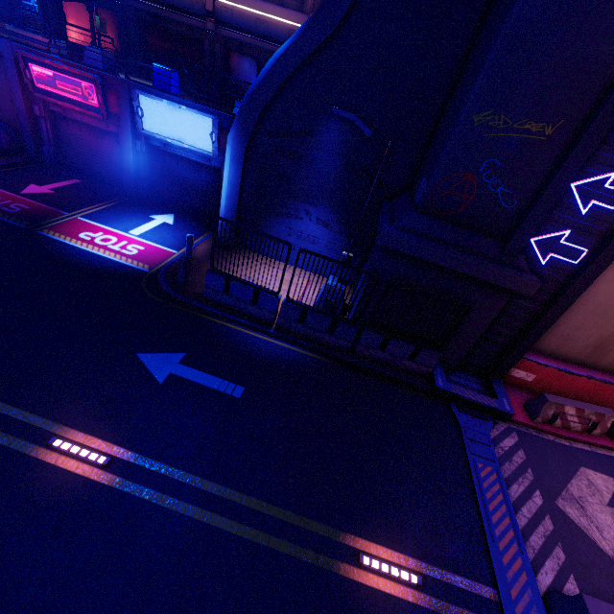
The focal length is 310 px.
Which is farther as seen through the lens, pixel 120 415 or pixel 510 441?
pixel 510 441

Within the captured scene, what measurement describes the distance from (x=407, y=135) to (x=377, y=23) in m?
3.10

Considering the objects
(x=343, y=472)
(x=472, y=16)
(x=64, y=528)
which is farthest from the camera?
(x=472, y=16)

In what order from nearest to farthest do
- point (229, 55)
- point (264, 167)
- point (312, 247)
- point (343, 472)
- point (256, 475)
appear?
point (256, 475) → point (343, 472) → point (264, 167) → point (312, 247) → point (229, 55)

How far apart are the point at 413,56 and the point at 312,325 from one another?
855 centimetres

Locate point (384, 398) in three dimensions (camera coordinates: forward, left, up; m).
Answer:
(9.01, -2.27, -2.69)

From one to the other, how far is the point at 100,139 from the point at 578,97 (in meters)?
18.4

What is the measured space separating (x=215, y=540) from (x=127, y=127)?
15.9 m

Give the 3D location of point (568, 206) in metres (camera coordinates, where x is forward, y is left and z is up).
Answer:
(7.62, -6.49, 2.49)

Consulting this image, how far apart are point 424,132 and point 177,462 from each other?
11.5 metres

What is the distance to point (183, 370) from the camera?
7953 mm

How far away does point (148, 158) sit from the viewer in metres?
14.8

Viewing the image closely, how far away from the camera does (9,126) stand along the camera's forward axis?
1474 cm

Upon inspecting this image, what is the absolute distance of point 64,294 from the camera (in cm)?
898

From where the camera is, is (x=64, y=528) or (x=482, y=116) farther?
(x=482, y=116)

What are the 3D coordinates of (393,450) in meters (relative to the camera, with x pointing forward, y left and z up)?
(7.71, -2.18, -3.60)

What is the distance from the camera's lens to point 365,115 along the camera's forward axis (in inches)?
397

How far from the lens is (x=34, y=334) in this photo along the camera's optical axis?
7.65 metres

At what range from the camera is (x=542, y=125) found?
22.8 ft

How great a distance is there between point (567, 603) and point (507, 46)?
428 inches

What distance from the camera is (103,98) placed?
12883 mm

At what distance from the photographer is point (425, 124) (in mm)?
9844

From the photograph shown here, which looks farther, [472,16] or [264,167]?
[264,167]
